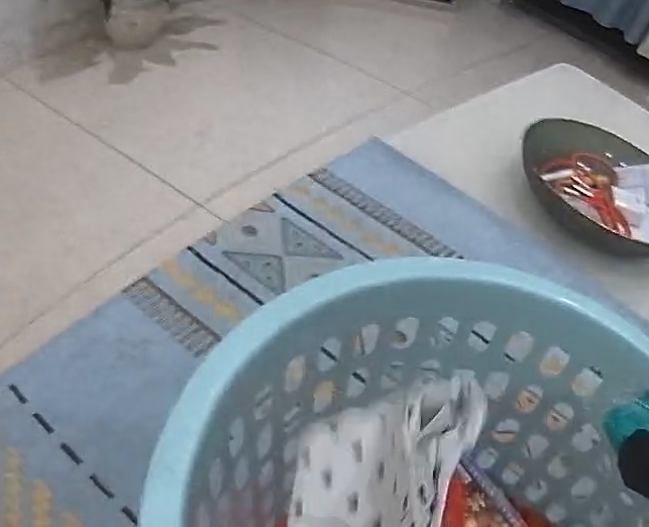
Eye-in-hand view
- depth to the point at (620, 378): 28 cm
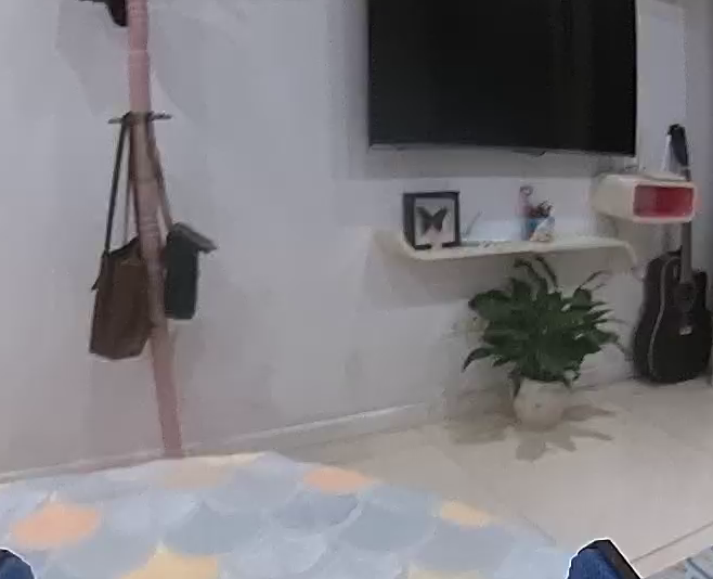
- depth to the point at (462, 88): 188 cm
